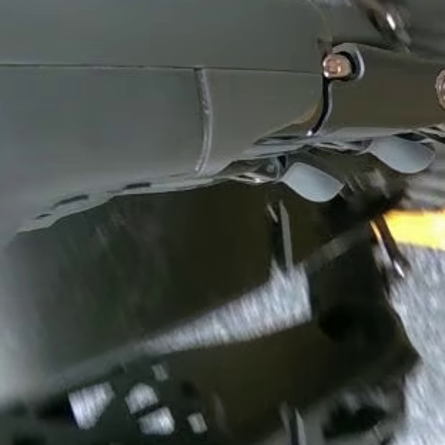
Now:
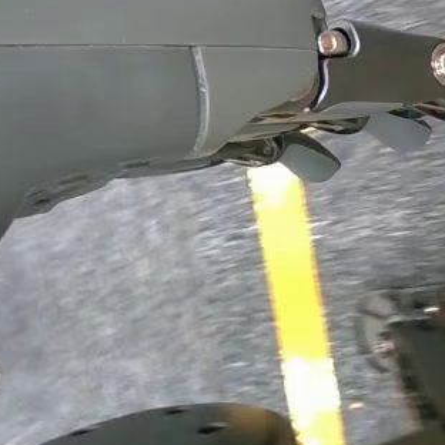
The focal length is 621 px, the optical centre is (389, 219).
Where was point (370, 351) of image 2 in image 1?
hidden
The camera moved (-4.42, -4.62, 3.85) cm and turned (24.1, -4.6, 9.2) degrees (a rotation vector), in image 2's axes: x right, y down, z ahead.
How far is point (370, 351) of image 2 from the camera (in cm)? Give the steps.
Match in image 1: hidden, so can't triangulate
Depth by eye ≈ 79.0 cm
